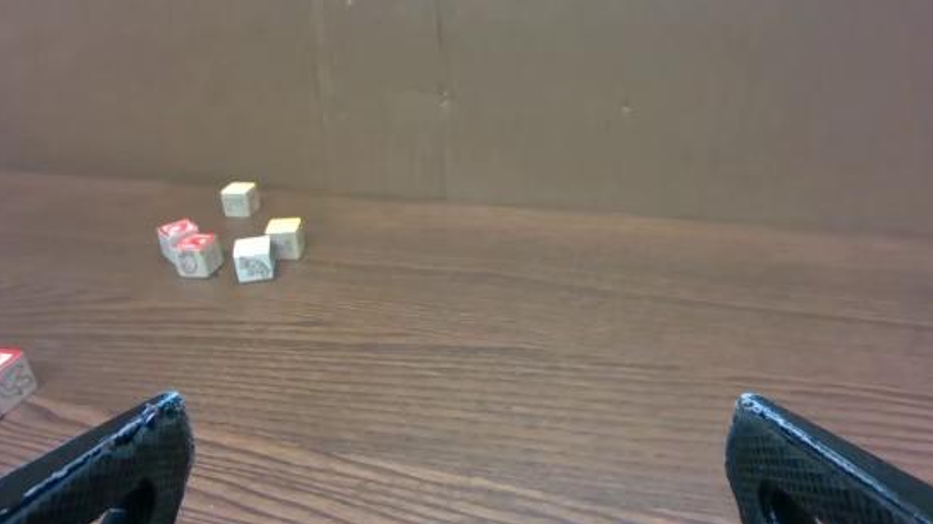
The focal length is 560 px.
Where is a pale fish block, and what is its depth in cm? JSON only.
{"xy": [198, 251], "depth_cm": 49.5}
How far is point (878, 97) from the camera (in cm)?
50.3
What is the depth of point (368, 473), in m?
0.311
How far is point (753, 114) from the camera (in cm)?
53.6
